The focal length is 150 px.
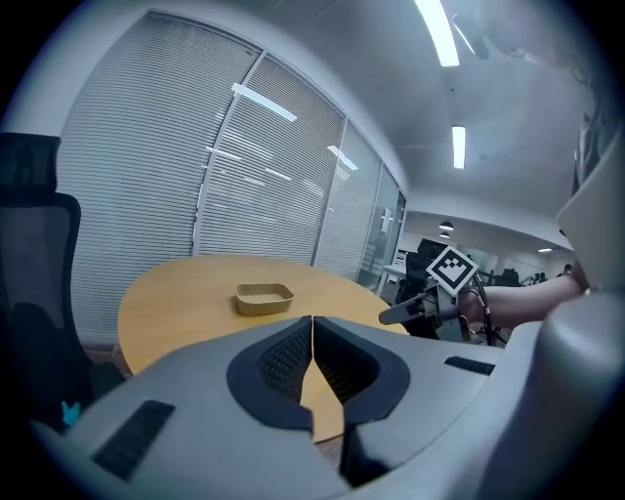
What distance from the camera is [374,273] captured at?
10.743 feet

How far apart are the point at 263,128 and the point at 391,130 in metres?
2.668

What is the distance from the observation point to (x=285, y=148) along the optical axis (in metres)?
1.117

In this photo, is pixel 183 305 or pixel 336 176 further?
pixel 336 176

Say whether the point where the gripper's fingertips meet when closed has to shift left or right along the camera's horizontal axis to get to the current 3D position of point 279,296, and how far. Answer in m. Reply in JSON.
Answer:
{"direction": "left", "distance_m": 0.129}

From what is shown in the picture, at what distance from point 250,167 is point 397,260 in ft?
15.452

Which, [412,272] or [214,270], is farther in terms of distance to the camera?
[412,272]

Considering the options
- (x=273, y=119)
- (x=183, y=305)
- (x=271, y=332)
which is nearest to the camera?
(x=271, y=332)

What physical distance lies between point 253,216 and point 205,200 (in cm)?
36.8

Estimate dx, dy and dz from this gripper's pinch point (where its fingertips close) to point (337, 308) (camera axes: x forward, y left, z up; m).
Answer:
(0.413, -0.080, -0.169)

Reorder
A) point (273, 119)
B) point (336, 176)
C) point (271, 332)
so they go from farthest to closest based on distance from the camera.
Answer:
point (336, 176)
point (273, 119)
point (271, 332)

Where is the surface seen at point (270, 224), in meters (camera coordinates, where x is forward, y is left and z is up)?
(1.210, 0.370, 0.208)

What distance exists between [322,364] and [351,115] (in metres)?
2.434

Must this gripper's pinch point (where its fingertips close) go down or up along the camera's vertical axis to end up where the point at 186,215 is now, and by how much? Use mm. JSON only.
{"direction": "up", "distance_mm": 266}

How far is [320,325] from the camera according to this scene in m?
0.095

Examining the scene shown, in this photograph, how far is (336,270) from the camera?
2.070 meters

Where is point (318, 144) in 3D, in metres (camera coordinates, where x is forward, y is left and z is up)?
(1.340, -0.053, 1.087)

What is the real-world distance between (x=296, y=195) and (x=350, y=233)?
42.95 inches

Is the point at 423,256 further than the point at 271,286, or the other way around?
the point at 423,256

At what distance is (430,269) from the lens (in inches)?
8.68

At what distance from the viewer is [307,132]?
1207 millimetres

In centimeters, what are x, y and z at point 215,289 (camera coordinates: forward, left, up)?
(44.3, 33.9, -14.2)

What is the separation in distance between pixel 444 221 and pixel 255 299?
17.557ft

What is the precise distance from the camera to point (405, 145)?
2.477 m

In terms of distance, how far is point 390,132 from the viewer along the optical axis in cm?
226.9

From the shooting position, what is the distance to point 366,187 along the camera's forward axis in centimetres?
216.9

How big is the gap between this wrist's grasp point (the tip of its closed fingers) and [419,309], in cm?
22.3
